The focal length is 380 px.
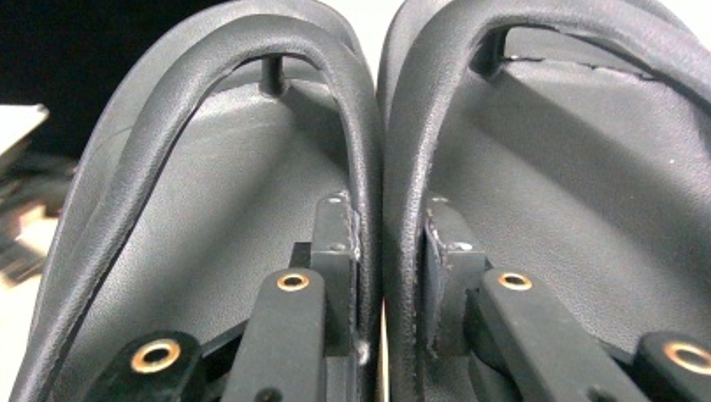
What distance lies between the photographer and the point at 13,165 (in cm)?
27.9

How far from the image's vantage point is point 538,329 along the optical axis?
6.2 cm

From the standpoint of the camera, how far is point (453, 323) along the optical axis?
0.083 meters

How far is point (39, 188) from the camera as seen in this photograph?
0.286 meters
